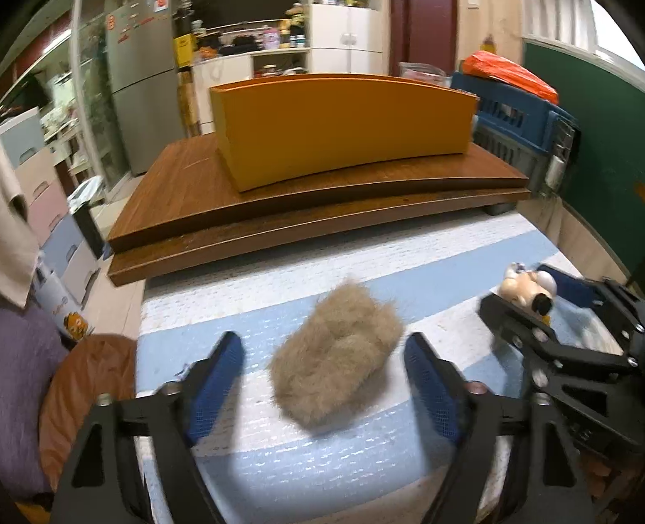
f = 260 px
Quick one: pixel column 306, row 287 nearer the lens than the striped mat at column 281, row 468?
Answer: no
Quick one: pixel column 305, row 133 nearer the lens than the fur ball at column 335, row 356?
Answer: no
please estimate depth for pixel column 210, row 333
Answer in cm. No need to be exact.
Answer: around 12 cm
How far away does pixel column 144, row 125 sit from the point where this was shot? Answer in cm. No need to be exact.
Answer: around 135 cm
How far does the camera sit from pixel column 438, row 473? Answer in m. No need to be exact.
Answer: around 0.07 m
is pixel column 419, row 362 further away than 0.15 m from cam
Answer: no
